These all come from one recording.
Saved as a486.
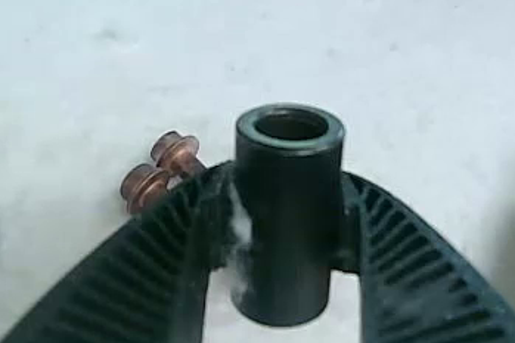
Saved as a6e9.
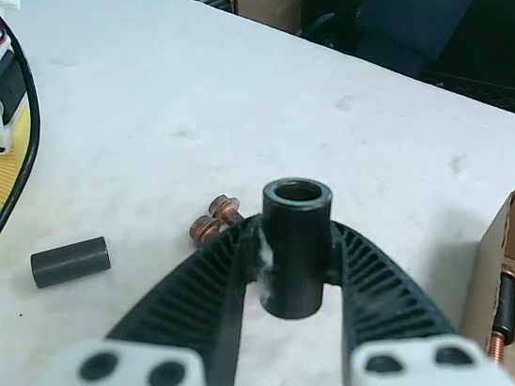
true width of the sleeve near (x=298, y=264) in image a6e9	0.02 m
